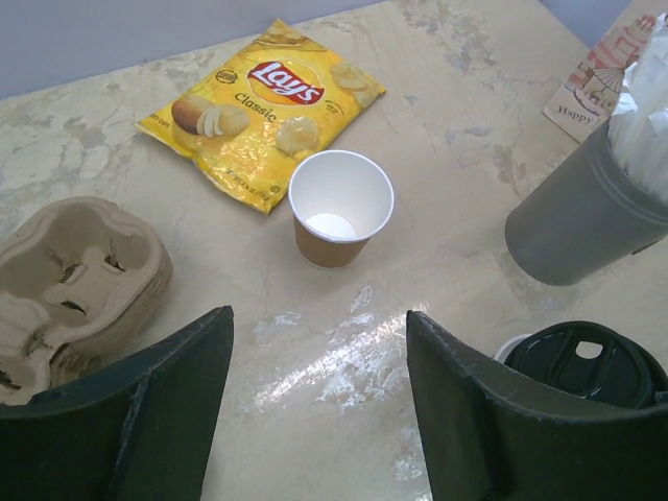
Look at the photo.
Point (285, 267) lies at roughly 39.7 centimeters from the camera.
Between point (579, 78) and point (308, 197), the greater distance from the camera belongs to point (579, 78).
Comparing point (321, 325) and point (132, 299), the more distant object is point (321, 325).
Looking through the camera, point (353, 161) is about 35.6 centimeters away.
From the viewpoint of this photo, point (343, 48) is 54.2 centimeters away.
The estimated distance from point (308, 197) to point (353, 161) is 5.3 centimeters.
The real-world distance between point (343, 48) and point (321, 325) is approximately 37.9 centimeters.
